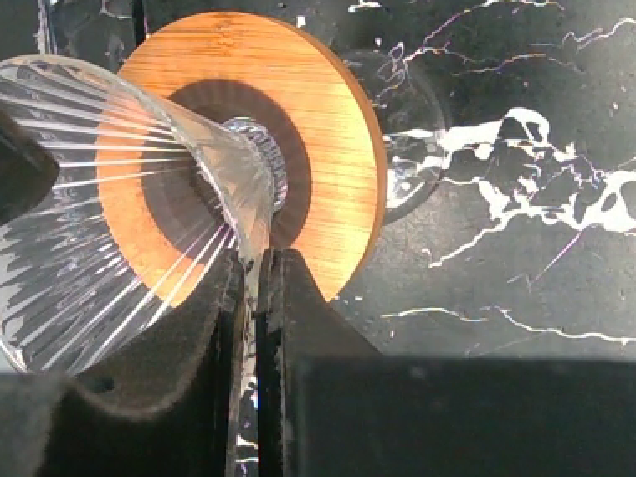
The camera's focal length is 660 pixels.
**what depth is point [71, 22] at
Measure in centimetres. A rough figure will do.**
39cm

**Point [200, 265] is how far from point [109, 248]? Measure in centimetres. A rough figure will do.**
3cm

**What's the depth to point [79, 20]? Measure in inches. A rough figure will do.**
15in

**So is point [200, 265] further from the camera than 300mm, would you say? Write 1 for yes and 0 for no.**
0

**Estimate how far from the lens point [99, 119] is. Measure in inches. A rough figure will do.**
7in

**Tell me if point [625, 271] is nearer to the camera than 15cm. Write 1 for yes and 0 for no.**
0

